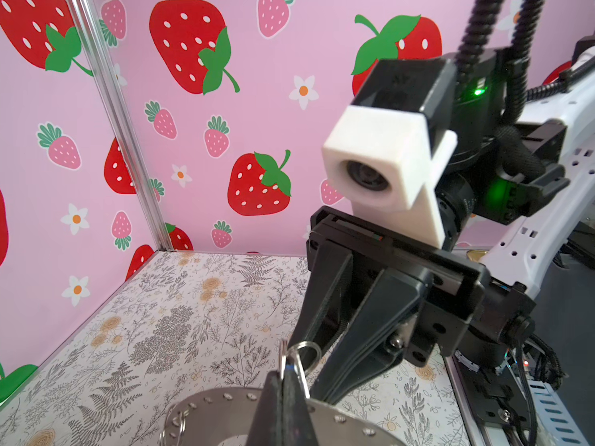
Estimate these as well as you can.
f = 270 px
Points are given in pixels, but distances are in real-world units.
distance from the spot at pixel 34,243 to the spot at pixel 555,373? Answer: 91.1 centimeters or so.
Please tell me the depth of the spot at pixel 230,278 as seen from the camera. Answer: The camera is 65.3 centimeters from the spot at pixel 230,278.
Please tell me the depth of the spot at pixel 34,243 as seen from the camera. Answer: That's 49.1 centimeters.
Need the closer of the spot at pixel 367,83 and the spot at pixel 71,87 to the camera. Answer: That would be the spot at pixel 367,83.
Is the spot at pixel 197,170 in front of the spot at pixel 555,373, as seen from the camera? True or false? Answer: False.
